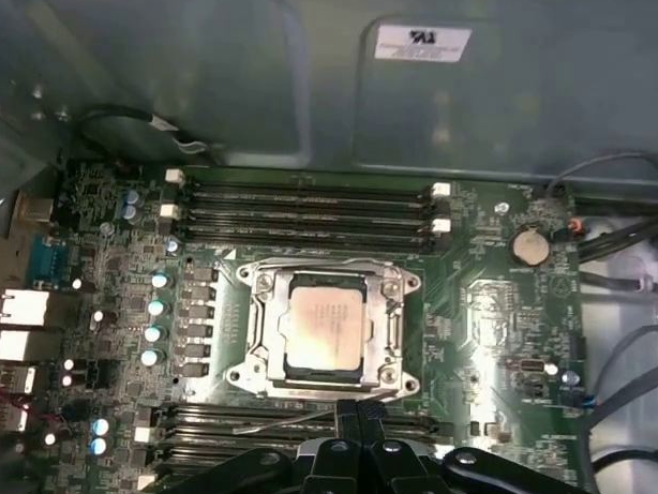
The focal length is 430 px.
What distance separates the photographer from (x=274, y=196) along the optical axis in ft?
0.82

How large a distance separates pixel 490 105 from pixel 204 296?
0.561 ft

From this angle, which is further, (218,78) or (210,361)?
(210,361)

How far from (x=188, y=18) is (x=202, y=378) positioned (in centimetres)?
17.3

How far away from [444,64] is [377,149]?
7.5 cm

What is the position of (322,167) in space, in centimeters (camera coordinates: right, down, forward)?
(-0.4, -4.7, 25.3)

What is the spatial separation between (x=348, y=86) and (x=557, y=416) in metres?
0.20

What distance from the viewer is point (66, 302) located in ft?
0.74

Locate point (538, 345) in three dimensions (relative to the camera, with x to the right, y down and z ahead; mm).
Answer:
(117, 55, 234)

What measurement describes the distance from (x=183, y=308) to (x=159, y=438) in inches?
2.67

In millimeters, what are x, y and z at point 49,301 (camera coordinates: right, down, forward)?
(-140, 27, 211)

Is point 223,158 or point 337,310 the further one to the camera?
point 223,158

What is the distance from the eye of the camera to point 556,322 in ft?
0.78

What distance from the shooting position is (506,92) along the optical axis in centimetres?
17.1

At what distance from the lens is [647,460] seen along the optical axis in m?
0.23

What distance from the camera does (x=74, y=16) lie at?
0.471ft

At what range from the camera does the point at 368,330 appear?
22.9 centimetres

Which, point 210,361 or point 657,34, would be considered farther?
point 210,361

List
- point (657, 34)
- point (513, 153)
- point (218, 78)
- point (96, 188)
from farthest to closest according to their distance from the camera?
point (96, 188) > point (513, 153) > point (218, 78) > point (657, 34)

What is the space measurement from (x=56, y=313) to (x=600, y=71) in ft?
0.87

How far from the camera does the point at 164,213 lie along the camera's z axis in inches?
9.09

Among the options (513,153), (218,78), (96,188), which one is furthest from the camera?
(96,188)

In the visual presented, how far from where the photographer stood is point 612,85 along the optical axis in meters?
0.16
